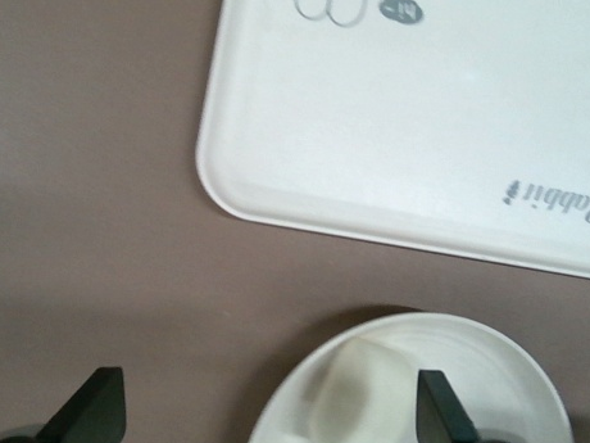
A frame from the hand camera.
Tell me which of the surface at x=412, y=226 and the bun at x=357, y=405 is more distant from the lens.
surface at x=412, y=226

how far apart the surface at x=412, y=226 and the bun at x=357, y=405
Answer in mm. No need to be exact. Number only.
107

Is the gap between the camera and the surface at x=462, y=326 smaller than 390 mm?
Yes.

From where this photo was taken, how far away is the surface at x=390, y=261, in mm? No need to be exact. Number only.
296

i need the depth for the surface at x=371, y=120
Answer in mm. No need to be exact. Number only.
290

